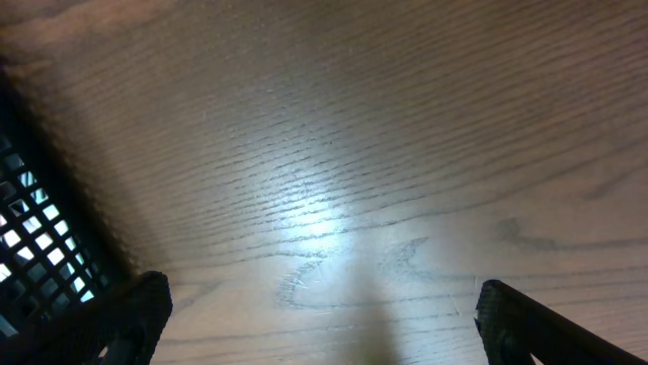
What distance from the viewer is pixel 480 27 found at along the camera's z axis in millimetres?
168

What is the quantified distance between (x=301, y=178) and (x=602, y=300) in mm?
235

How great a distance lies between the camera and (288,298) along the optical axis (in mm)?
260

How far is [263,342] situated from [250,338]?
1.2 cm

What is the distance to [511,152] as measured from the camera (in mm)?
194

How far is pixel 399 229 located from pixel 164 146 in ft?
0.54

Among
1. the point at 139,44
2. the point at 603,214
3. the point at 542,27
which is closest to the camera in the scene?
the point at 542,27

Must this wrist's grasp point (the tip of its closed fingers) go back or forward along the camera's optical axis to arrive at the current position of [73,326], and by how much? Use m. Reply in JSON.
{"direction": "back", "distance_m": 0.028}

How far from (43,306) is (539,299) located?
0.33 m

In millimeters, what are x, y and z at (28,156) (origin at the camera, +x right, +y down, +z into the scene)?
(-186, -16, 207)

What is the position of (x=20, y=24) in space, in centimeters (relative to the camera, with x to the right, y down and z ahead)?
(-17.2, -8.9, 18.7)

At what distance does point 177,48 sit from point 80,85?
0.229ft

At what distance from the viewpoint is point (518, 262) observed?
0.23 meters

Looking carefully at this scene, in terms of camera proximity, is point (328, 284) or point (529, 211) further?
point (328, 284)

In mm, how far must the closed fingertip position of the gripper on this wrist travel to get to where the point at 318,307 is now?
179

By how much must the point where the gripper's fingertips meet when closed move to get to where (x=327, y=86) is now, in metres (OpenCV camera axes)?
(0.004, -0.089, 0.092)

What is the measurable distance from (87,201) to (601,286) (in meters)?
0.37

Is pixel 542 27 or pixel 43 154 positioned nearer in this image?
pixel 542 27

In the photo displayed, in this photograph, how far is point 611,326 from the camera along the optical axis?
0.24 metres

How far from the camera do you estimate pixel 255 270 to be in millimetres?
250

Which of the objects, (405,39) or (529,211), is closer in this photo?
(405,39)

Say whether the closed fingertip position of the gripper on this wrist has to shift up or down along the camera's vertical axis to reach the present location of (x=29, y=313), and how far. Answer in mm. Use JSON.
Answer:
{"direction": "down", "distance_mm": 40}

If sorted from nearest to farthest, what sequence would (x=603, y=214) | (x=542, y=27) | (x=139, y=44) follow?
1. (x=542, y=27)
2. (x=139, y=44)
3. (x=603, y=214)

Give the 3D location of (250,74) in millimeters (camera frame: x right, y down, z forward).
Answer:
(-40, -61, 188)

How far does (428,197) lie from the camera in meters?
0.21

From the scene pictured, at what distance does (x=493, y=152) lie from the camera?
0.641 ft

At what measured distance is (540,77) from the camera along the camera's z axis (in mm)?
176
